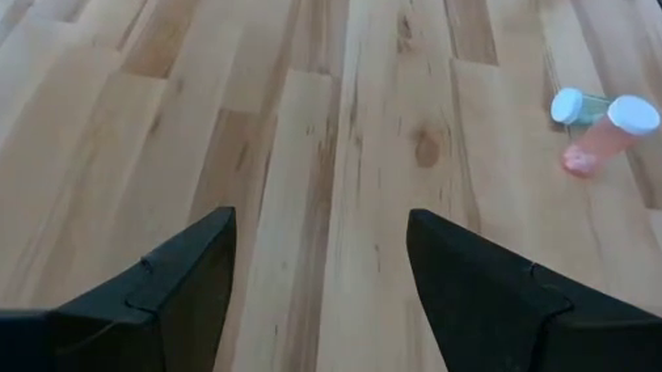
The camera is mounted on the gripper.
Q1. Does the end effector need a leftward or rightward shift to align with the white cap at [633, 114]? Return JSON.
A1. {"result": "right"}

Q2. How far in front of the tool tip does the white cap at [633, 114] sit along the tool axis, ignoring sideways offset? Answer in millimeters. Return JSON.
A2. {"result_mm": 156}

